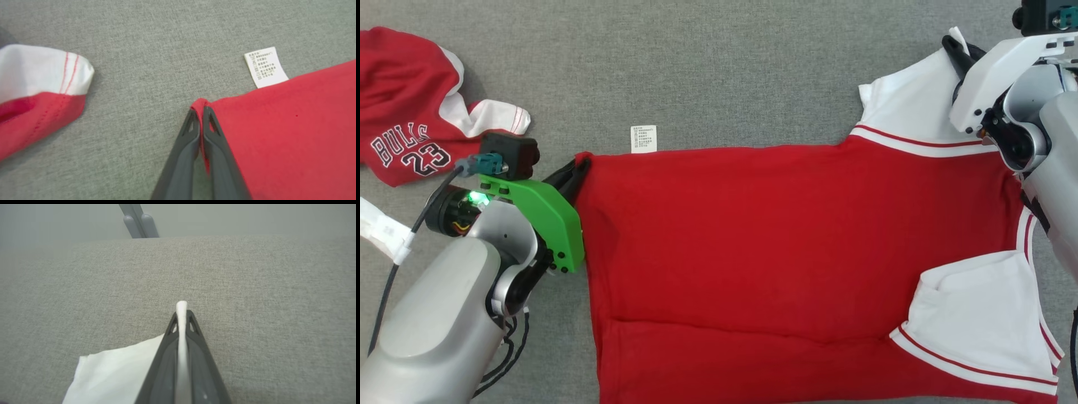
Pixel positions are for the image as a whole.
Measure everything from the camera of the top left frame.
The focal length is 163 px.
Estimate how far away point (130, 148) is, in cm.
9.8
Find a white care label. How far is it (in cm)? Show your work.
Position in the image: (265, 67)
Edge pixels: (259, 49), (272, 84)
Apparent span = √((272 − 259)² + (84 − 49)²) = 37 px
True span ≈ 3.0 cm
Distance from the camera = focal length × true span / apparent span = 163 × 3.0 / 37 = 13.2 cm
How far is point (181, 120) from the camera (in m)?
0.11
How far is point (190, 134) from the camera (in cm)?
8.3
